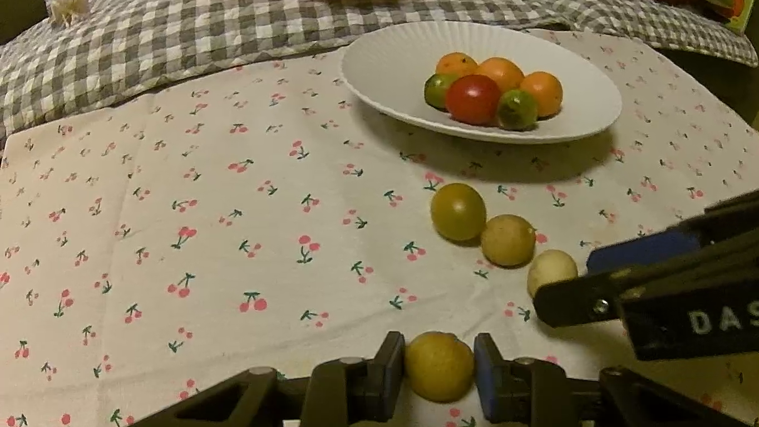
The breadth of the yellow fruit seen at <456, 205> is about 2.8 cm.
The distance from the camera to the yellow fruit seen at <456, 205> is 20.6 cm.
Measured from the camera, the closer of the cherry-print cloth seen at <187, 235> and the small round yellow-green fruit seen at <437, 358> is the small round yellow-green fruit.
